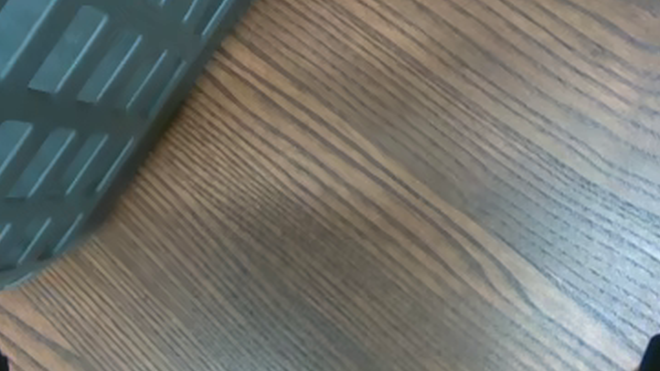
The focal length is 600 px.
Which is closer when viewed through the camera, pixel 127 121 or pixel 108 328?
pixel 127 121

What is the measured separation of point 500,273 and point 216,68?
15.4cm

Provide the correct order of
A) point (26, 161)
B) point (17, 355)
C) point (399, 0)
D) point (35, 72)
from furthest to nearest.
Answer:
point (17, 355), point (399, 0), point (26, 161), point (35, 72)

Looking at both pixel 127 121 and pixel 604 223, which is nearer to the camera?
pixel 127 121

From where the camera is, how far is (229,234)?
0.268 metres

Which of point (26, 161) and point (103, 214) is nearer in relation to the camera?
point (26, 161)

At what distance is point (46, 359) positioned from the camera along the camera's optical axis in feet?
0.920

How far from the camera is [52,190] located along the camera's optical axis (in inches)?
7.65

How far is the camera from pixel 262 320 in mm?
264

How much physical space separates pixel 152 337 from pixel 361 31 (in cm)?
16.8

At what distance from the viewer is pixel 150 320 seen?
27.2cm

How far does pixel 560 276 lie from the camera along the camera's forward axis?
243 millimetres

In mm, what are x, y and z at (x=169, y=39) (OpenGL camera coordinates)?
(-55, 50, -198)

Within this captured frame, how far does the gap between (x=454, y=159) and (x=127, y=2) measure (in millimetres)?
148

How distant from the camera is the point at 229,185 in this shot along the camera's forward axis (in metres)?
0.269

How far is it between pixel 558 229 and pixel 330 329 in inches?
4.08

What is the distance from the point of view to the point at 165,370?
270 mm

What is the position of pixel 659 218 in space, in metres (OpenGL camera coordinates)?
(0.129, -0.013, -0.238)

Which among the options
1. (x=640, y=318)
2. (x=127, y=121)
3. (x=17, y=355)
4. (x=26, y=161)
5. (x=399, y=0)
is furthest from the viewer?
(x=17, y=355)

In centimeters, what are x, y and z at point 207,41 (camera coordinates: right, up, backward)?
(-4.9, 5.8, -23.3)

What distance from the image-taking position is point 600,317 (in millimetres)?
240

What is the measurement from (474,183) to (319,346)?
0.096 m

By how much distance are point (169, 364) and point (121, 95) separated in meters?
0.134
